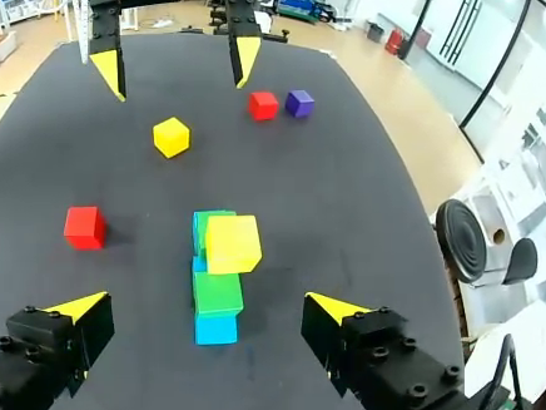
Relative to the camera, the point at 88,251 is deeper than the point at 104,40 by 6.9 cm.
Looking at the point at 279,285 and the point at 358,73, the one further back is the point at 358,73.
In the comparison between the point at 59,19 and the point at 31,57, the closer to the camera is the point at 31,57.
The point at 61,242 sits 19.6 cm from the camera.
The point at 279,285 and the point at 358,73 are 289.9 cm apart.
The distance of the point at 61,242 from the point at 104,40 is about 19.2 cm.
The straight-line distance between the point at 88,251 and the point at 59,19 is 407.8 cm.
